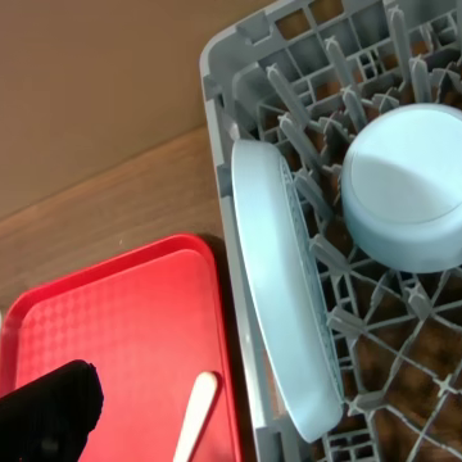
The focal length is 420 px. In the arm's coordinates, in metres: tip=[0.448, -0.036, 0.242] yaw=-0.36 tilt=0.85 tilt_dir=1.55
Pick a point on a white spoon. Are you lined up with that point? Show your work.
White spoon: at (203, 392)
Going straight down, the gripper lands at: (410, 384)
Error right in the picture ~ -0.179 m
Error up in the picture ~ -0.007 m
Picture right, in the arm's axes = (cos(yaw), sin(yaw)) = (cos(-0.36), sin(-0.36)) = (0.936, -0.352)
Picture up, in the arm's axes = (-sin(yaw), cos(yaw)) = (0.352, 0.936)
Move = error right * picture right + error up * picture up = -0.179 * (0.936, -0.352) + (-0.007) * (0.352, 0.936) = (-0.170, 0.056) m
New position = tip + move = (0.448, -0.036) + (-0.170, 0.056) = (0.278, 0.020) m
Length of the move = sqrt((-0.170)**2 + 0.056**2) = 0.179 m
Lined up (within 0.02 m)? 0.179 >= 0.02, so no
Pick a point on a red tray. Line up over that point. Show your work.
Red tray: at (126, 316)
Going straight down, the gripper lands at: (410, 384)
Error right in the picture ~ -0.285 m
Error up in the picture ~ 0.066 m
Picture right, in the arm's axes = (cos(yaw), sin(yaw)) = (cos(-0.36), sin(-0.36)) = (0.936, -0.352)
Picture up, in the arm's axes = (-sin(yaw), cos(yaw)) = (0.352, 0.936)
Move = error right * picture right + error up * picture up = -0.285 * (0.936, -0.352) + 0.066 * (0.352, 0.936) = (-0.244, 0.162) m
New position = tip + move = (0.448, -0.036) + (-0.244, 0.162) = (0.204, 0.126) m
Length of the move = sqrt((-0.244)**2 + 0.162**2) = 0.293 m
Already lined up (within 0.02 m)? 0.293 >= 0.02, so no
